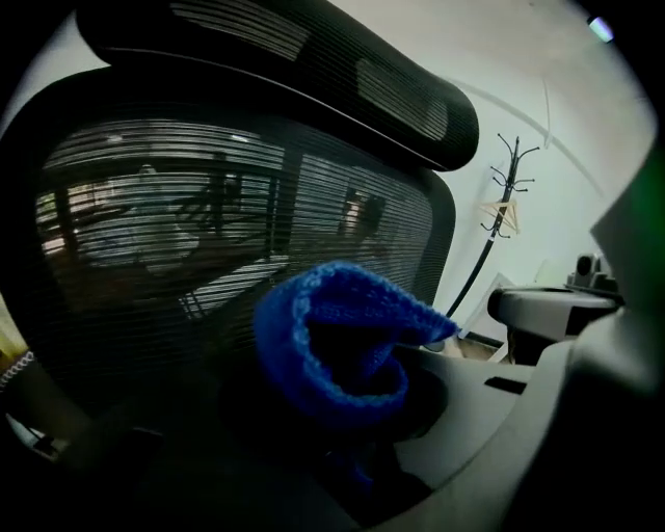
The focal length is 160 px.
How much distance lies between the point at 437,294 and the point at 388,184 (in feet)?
4.87

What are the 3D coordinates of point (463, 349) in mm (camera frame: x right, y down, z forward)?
(1286, 833, 1121)

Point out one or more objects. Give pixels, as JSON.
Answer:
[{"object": "coat stand", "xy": [508, 187]}, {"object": "cloth", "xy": [333, 344]}]

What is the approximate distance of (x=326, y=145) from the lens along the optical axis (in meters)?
0.10

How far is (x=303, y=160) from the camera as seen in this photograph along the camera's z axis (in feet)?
0.32

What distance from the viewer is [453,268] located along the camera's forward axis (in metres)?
1.13

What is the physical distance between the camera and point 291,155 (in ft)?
0.30

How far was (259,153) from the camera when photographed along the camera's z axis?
81 mm

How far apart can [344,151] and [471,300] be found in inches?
67.49

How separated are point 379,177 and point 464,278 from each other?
58.88 inches

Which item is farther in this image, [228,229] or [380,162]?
[380,162]

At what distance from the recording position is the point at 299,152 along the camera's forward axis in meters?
0.10

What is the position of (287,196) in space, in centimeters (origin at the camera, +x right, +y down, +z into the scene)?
(-2.9, -4.5, 10.1)

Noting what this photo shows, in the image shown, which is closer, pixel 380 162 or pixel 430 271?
pixel 380 162

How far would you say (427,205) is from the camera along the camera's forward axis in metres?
0.20

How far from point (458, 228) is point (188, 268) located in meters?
1.48

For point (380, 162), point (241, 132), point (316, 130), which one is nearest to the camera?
point (241, 132)

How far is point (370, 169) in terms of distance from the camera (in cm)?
13.4
